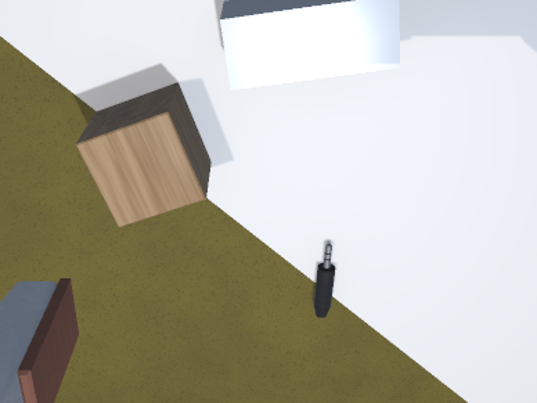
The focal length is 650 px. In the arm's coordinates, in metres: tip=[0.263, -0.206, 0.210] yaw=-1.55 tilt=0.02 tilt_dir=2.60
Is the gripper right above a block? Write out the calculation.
Block: pixel (312, 33)
Where the gripper would land: (298, 50)
Error right in the picture ≈ 0.005 m
Error up in the picture ≈ 0.007 m
Picture right, in the arm's axes = (cos(yaw), sin(yaw)) = (cos(-1.55), sin(-1.55)) = (0.021, -1.000)
Picture up, in the arm's axes = (-sin(yaw), cos(yaw)) = (1.000, 0.021)
Move = error right × picture right + error up × picture up = 0.005 × (0.021, -1.000) + 0.007 × (1.000, 0.021) = (0.007, -0.005) m
New position = tip + move = (0.263, -0.206) + (0.007, -0.005) = (0.270, -0.211) m
Distance to move = √(0.007² + (-0.005)²) = 0.009 m
Lined up (within 0.02 m)? 0.009 < 0.02, so yes
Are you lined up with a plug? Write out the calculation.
Plug: pixel (324, 284)
Where the gripper would land: (298, 50)
Error right in the picture ≈ 0.020 m
Error up in the picture ≈ -0.131 m
Picture right, in the arm's axes = (cos(yaw), sin(yaw)) = (cos(-1.55), sin(-1.55)) = (0.021, -1.000)
Picture up, in the arm's axes = (-sin(yaw), cos(yaw)) = (1.000, 0.021)
Move = error right × picture right + error up × picture up = 0.020 × (0.021, -1.000) + (-0.131) × (1.000, 0.021) = (-0.131, -0.023) m
New position = tip + move = (0.263, -0.206) + (-0.131, -0.023) = (0.132, -0.229) m
Distance to move = √((-0.131)² + (-0.023)²) = 0.133 m
Lined up (within 0.02 m)? 0.133 ≥ 0.02, so no
